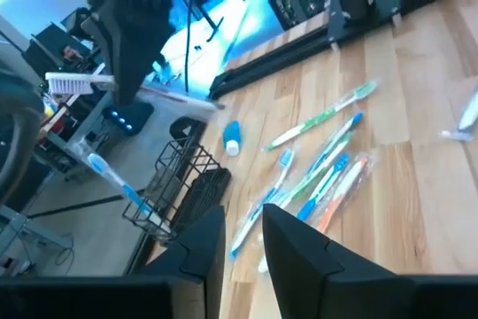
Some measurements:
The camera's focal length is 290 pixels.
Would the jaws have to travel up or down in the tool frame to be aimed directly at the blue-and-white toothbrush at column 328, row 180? Down
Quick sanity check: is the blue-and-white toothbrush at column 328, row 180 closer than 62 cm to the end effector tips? Yes
